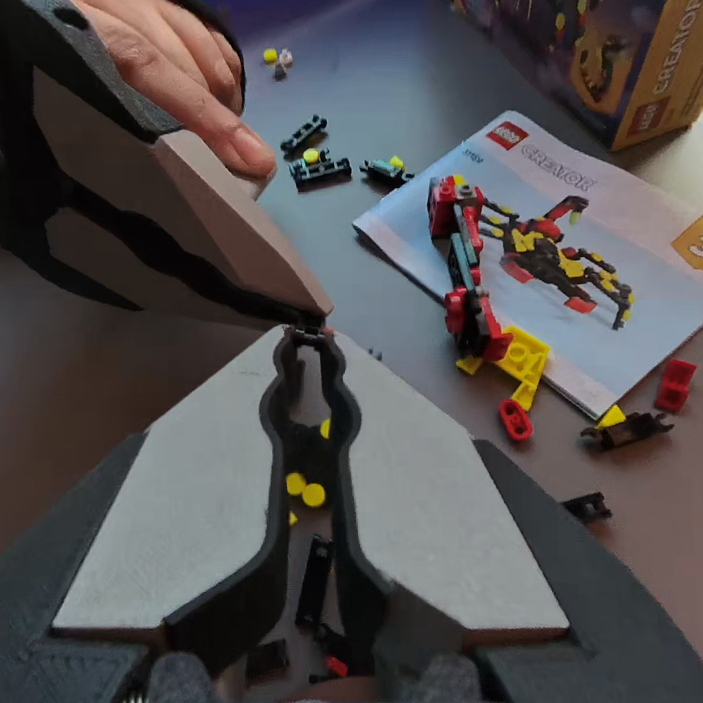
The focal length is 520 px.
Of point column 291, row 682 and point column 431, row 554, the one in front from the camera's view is point column 431, row 554.
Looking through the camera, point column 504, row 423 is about 193 mm away.
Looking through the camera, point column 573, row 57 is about 260 mm away.
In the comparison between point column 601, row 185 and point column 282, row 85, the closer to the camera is point column 601, row 185.
